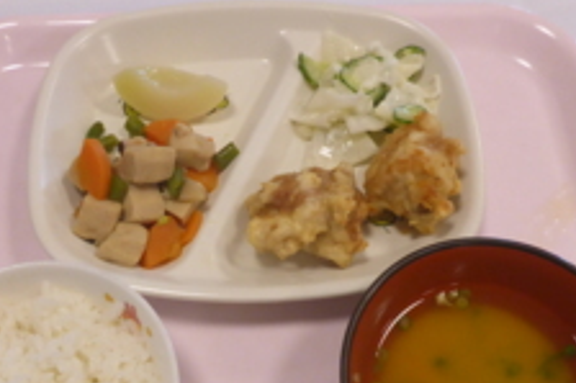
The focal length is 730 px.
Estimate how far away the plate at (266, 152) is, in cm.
38.5
